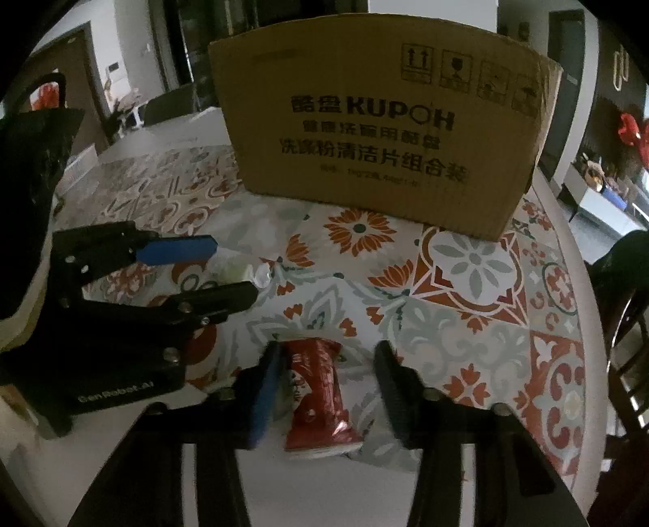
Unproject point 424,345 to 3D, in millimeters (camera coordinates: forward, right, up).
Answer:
(129, 53, -37)

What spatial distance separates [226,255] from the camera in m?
0.18

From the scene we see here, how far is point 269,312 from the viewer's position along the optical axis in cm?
14.7

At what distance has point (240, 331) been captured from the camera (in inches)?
5.53

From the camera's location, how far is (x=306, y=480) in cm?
9.0

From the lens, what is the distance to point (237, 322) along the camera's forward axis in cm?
14.4

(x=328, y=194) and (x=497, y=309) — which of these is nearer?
(x=497, y=309)

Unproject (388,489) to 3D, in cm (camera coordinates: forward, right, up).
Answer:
(8.4, 2.8, -9.9)

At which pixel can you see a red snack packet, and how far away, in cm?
(320,393), 10.1 cm

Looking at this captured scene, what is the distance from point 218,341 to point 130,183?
385 millimetres

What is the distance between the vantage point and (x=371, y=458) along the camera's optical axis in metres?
0.10

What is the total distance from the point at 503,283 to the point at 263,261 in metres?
0.17

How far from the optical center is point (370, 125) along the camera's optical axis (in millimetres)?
133

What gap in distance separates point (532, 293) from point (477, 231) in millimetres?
65

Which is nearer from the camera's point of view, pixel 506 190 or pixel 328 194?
pixel 506 190

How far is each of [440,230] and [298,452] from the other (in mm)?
178

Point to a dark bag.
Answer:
[28,182]

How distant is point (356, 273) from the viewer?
16.1 cm

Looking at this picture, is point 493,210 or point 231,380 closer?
point 231,380
